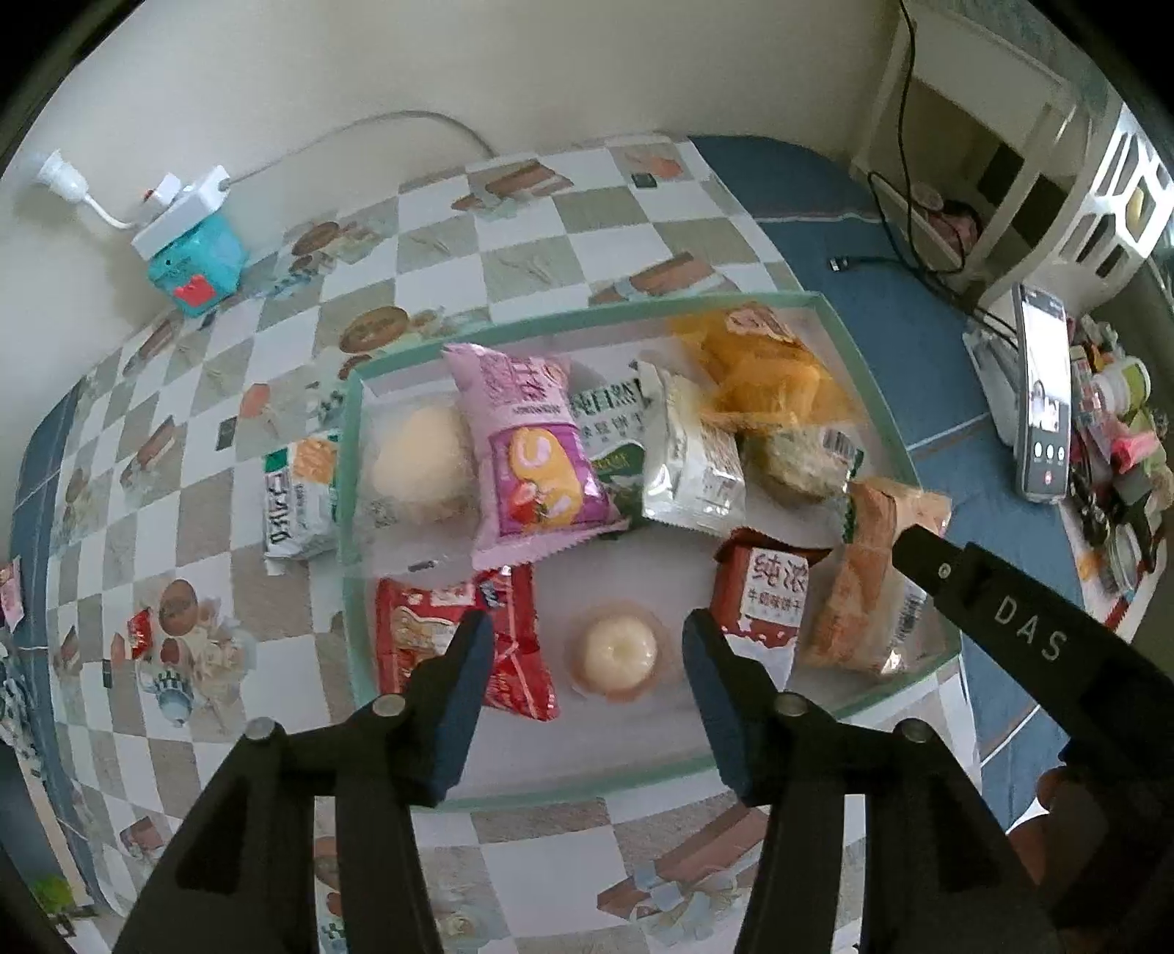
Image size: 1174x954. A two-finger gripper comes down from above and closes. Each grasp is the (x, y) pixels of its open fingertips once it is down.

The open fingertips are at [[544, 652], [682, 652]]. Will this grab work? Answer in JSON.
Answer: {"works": false, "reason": "blocked"}

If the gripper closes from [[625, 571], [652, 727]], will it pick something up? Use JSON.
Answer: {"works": true}

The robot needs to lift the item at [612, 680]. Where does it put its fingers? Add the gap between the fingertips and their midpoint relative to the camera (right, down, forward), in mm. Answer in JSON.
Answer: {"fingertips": [[569, 652], [661, 651]], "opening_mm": 41, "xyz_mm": [13, 66, 194]}

